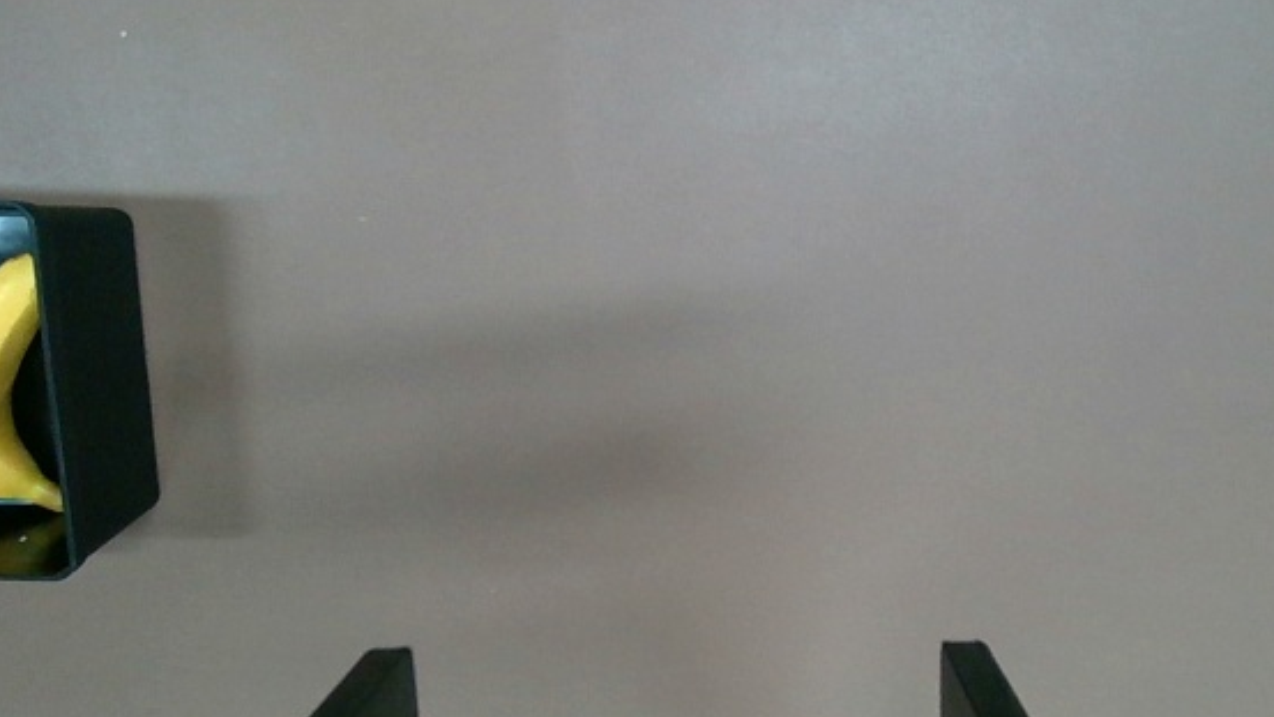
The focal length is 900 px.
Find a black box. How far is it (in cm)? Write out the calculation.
Pixel: (79, 395)
Endpoints: (77, 208), (77, 565)
Apparent span = 565 - 208 = 357 px
Actual span ≈ 23.0 cm
Depth = focal length × actual span / apparent span = 900 × 23.0 / 357 = 58.0 cm
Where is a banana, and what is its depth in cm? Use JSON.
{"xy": [19, 480], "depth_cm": 59.7}
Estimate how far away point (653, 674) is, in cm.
69.1
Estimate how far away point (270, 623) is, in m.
0.687
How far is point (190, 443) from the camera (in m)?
0.658
